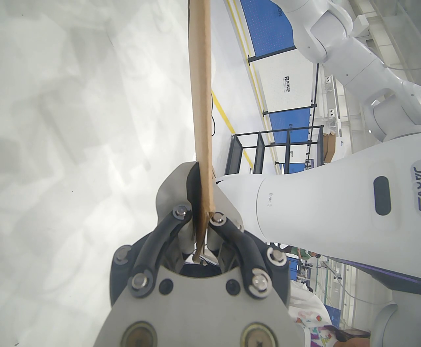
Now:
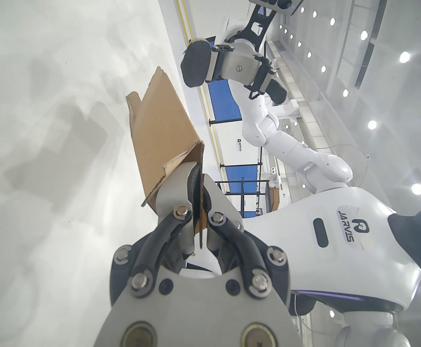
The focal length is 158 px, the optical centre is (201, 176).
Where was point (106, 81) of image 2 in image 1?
[83, 24]
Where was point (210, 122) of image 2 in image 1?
[249, 59]
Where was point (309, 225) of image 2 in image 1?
[368, 185]
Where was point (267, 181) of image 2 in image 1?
[321, 127]
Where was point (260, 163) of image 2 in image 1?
[314, 105]
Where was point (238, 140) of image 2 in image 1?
[286, 77]
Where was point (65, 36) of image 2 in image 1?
out of view
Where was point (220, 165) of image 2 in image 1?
[263, 113]
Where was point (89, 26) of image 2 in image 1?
out of view
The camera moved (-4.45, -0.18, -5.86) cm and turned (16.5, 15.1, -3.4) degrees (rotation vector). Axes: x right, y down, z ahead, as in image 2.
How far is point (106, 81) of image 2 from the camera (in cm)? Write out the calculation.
Same point in image 1: (83, 24)
Lens distortion: too large to triangulate
Estimated depth ≈ 26.2 cm
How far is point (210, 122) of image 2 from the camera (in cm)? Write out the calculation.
Same point in image 1: (249, 59)
Lens distortion: small
Corrected for the turn = (249, 59) rotated by (-16.5, -15.1, 3.4) degrees = (207, 123)
Parallax in x = 207 - 210 = -3 px, too small to triangulate
Estimated depth ≈ 341.4 cm
